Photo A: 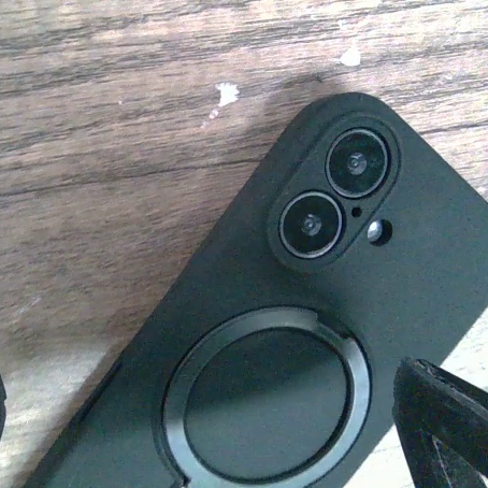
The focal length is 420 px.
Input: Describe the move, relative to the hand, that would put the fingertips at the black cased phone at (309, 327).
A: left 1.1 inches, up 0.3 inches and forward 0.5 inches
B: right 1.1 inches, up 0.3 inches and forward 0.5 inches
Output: B: right 1.1 inches, up 0.3 inches and forward 0.5 inches
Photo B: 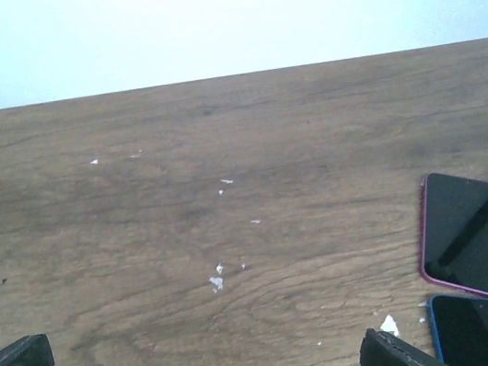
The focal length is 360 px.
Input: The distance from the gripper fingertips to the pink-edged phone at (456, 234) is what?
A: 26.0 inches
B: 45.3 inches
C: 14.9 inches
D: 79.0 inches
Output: C: 14.9 inches
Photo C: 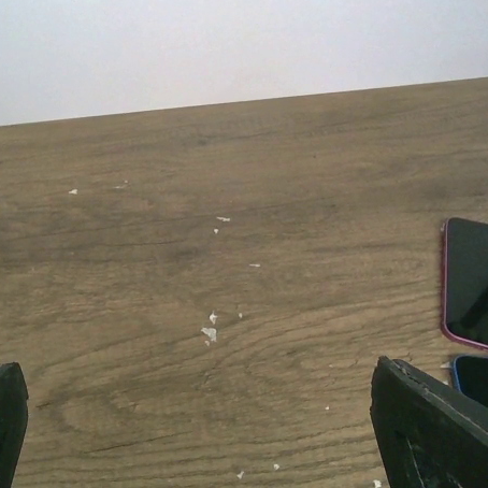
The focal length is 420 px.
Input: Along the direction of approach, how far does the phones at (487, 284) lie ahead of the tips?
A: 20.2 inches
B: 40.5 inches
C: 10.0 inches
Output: C: 10.0 inches
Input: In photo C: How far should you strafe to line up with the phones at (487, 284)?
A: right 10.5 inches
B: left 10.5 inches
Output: A: right 10.5 inches
